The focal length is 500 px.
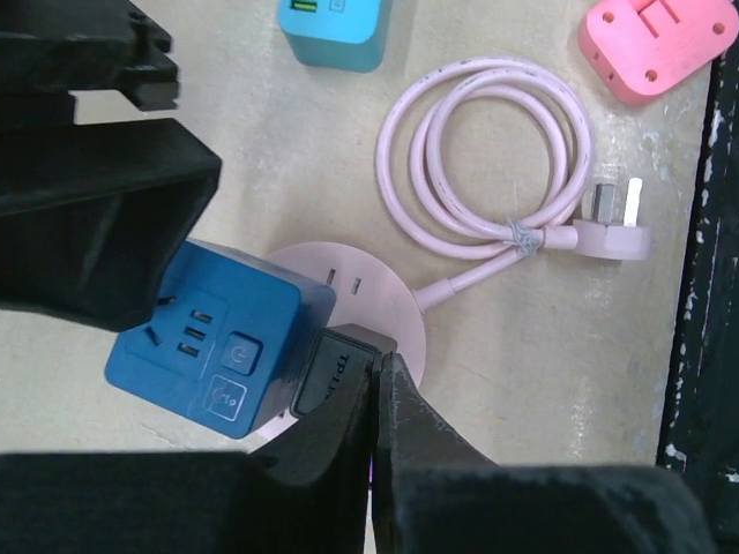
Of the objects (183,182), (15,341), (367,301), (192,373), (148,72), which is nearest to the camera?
(148,72)

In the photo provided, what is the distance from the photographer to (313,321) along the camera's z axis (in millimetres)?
198

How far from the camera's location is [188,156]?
11.8cm

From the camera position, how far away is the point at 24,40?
0.085 m

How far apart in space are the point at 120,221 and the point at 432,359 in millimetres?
168

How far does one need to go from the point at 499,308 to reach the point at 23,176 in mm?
209

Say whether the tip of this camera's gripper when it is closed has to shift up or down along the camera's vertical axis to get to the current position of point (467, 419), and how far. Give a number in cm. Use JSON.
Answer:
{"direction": "down", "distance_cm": 4.9}

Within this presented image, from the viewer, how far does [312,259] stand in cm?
23.8

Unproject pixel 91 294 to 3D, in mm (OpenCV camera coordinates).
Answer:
(-77, 5, 144)

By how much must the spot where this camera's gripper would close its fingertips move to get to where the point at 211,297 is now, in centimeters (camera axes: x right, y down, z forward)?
(-6.0, -1.8, 3.3)

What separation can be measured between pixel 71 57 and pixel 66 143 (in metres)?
0.021

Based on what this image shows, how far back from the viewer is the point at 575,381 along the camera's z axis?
248mm

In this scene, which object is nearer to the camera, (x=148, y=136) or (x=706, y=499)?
(x=148, y=136)

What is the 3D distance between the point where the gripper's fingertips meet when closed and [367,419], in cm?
3.3

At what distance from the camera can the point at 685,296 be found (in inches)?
9.50

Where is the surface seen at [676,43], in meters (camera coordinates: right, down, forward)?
(0.151, -0.116, 0.232)

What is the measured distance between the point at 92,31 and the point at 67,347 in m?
0.237

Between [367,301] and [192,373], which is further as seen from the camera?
[367,301]

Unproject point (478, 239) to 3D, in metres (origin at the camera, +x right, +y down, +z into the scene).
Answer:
(0.057, -0.019, 0.254)

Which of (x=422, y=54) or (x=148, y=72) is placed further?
(x=422, y=54)

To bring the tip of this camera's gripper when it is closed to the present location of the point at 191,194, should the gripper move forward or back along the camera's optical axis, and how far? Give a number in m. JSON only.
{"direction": "back", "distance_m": 0.020}

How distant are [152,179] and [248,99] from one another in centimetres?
18.2

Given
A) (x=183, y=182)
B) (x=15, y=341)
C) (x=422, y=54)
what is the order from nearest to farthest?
(x=183, y=182), (x=422, y=54), (x=15, y=341)

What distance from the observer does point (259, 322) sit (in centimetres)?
17.8

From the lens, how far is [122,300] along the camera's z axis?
154 mm

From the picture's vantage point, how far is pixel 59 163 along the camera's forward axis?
101mm
